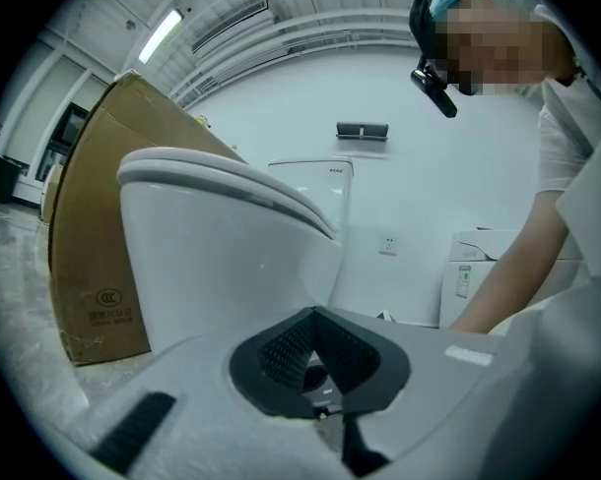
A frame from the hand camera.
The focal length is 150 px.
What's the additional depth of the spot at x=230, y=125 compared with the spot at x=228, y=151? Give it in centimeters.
79.3 cm
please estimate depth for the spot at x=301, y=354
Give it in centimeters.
7.2 cm
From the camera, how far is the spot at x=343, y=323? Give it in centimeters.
6.6 cm
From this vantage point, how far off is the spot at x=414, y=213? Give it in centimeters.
60.3 cm
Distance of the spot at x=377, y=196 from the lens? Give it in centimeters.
67.6 cm
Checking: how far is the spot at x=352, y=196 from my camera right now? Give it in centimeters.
72.2 cm
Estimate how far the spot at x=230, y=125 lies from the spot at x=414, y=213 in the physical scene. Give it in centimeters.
177.8 cm
